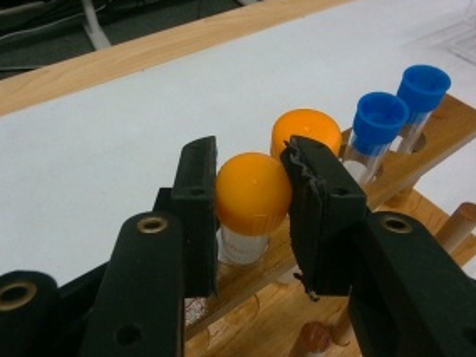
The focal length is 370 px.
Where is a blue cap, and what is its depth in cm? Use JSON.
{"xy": [423, 87], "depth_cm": 13.8}
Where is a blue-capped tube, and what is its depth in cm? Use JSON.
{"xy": [381, 109], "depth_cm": 12.6}
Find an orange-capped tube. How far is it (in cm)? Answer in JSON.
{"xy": [253, 188], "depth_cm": 8.6}
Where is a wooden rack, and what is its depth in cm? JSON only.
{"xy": [258, 312], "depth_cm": 17.9}
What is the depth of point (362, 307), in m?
0.070
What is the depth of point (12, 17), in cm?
179.8
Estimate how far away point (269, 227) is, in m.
0.089
